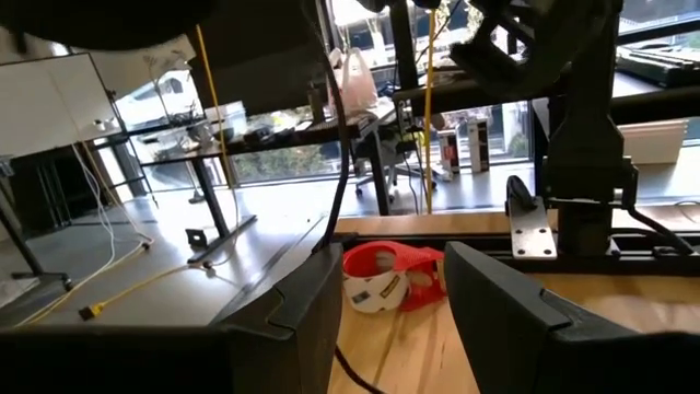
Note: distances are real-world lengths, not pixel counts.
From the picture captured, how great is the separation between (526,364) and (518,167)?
3340 mm

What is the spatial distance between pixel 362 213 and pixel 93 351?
280.0 centimetres

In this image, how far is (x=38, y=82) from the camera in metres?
3.211

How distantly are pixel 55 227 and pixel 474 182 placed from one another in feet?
13.849

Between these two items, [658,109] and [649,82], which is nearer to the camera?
[658,109]

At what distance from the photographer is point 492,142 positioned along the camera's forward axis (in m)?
3.189

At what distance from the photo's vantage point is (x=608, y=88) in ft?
1.207

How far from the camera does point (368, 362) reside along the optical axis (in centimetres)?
36.6

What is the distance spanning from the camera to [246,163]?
381.1 cm

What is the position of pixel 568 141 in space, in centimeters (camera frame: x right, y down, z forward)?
(23.8, -6.5, 38.8)

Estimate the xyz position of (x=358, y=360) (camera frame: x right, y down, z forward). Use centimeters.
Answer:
(0.5, 16.9, 37.2)

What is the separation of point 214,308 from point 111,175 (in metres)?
2.898

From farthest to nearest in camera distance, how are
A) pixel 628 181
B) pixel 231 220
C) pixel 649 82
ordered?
pixel 231 220
pixel 649 82
pixel 628 181

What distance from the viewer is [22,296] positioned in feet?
7.502

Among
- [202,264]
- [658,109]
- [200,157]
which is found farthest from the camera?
[202,264]

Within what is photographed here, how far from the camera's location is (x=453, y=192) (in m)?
2.893

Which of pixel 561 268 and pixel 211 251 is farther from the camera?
pixel 211 251

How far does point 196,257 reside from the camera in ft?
8.538

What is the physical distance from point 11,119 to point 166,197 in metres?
1.526

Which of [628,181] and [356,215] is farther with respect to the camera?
[356,215]

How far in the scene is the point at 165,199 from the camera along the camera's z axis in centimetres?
414.1

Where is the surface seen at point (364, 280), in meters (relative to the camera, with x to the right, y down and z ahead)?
(0.014, 0.095, 0.418)

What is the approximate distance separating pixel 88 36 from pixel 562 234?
481 mm
